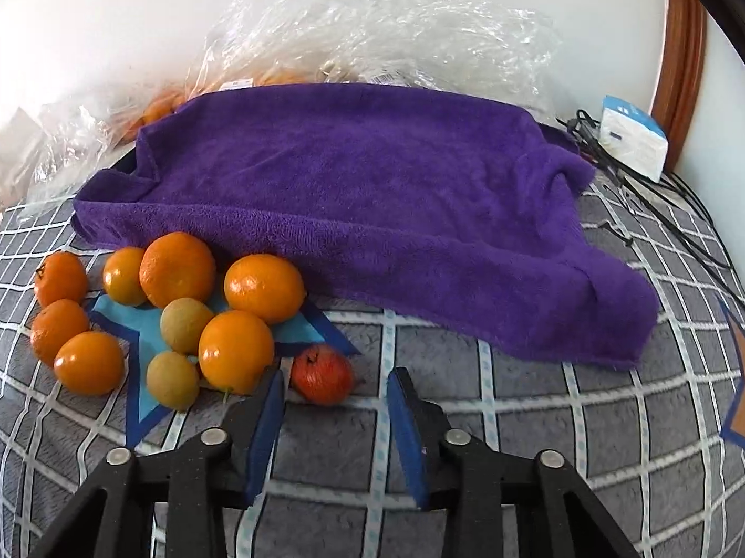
1. Is the small red fruit at pixel (x=324, y=375) too wide for gripper fingers that max out at 4.1 centimetres?
No
2. In comparison to the purple towel at pixel (x=382, y=188), how is the small red fruit at pixel (x=324, y=375) placed relative to the camera: farther or closer?
Closer
3. When the purple towel at pixel (x=382, y=188) is moved to the small red fruit at pixel (x=324, y=375), is the motion up or down in the image?
Down
